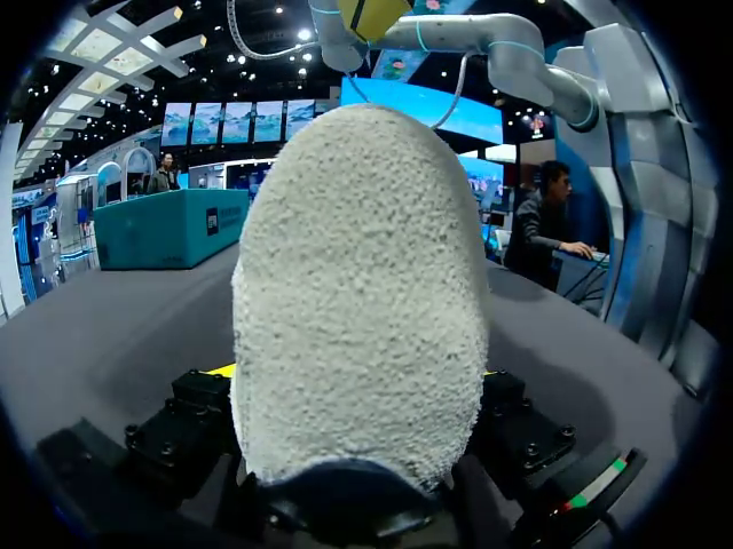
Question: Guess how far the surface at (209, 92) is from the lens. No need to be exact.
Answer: 339cm

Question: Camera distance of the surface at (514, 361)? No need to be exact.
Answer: 16cm

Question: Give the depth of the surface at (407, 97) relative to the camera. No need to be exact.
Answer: 205cm

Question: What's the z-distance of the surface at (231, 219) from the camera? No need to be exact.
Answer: 53cm

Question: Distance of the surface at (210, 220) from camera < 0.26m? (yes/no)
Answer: no

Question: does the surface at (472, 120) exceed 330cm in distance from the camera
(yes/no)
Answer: no

